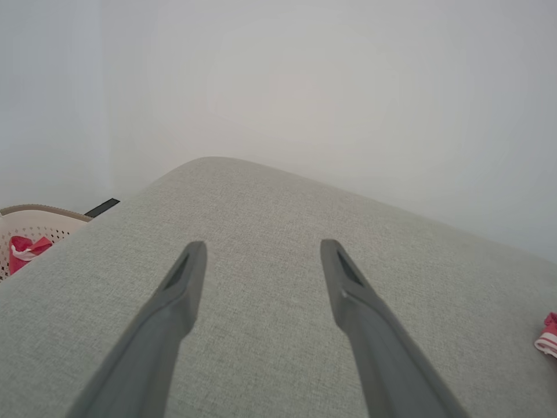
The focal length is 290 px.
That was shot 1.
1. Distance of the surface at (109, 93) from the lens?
69.2 cm.
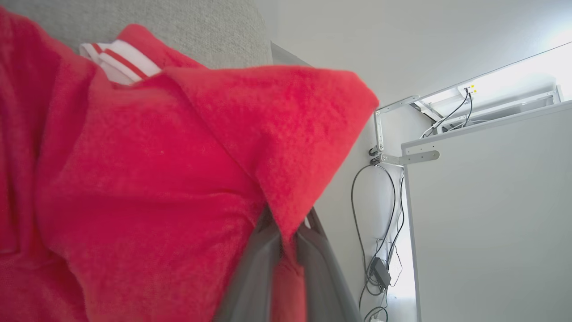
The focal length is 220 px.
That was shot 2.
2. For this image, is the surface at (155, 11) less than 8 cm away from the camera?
no
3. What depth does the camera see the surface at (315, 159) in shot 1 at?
It's roughly 63.2 cm from the lens.
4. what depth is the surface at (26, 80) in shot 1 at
Roughly 51.3 cm.
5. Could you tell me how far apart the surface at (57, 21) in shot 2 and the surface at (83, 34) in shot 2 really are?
Somewhere around 1.5 cm.
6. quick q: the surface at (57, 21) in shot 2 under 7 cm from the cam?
no
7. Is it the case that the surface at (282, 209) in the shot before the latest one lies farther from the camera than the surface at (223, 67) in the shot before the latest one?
no
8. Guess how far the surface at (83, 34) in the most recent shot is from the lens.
14.2 cm or so.
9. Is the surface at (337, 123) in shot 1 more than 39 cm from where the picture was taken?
yes
